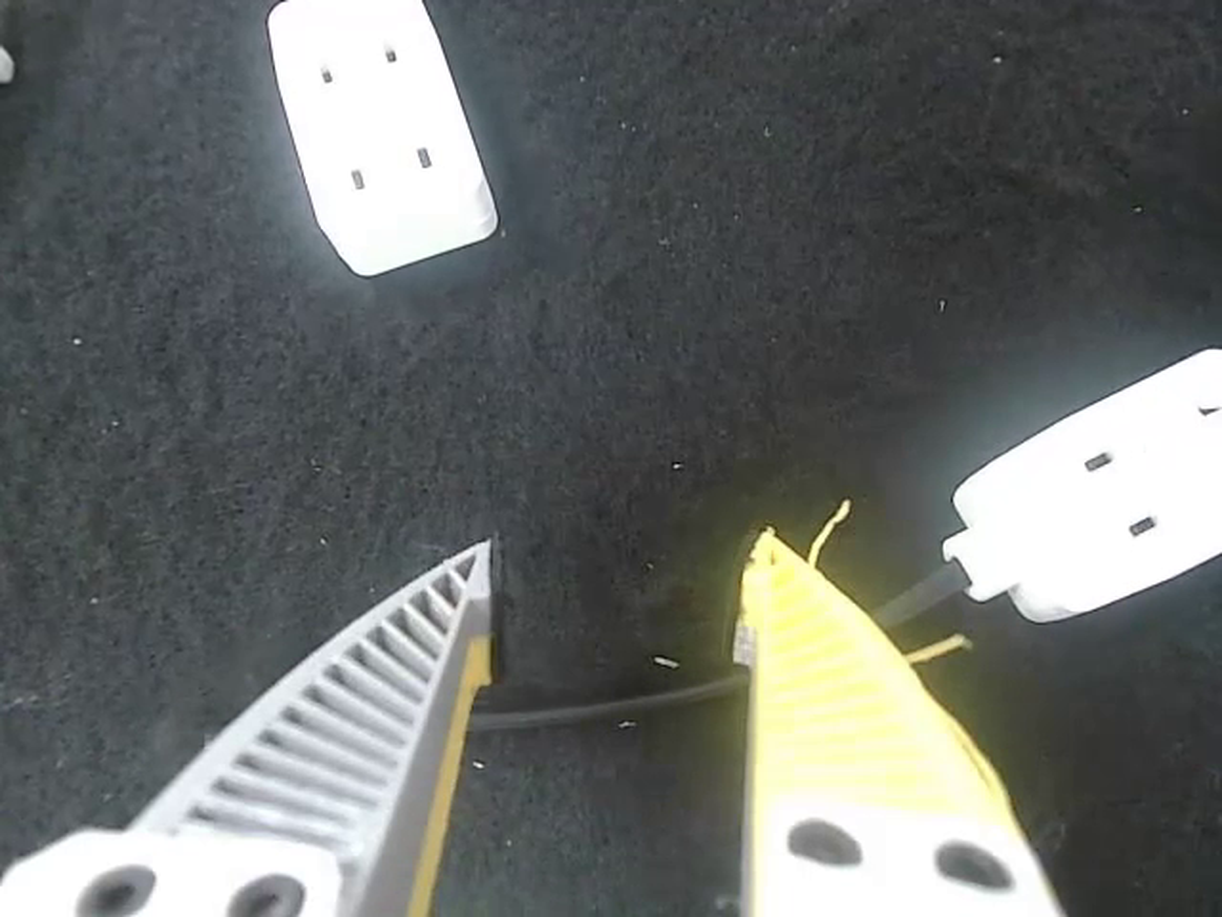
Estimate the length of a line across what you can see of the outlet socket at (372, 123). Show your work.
Physical size ≈ 2.9 cm
Edges: (297, 148), (457, 96)
Size in pixels = √((457 - 297)² + (148 - 96)²) = 168 px
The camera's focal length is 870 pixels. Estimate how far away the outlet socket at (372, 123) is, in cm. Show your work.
Depth = focal length × physical size / size in pixels = 870 × 2.9 / 168 = 15.0 cm
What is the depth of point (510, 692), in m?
0.151
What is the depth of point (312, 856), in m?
0.073
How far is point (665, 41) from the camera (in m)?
0.179
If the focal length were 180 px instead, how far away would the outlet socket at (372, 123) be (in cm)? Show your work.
Depth = focal length × physical size / size in pixels = 180 × 2.9 / 168 = 3.1 cm
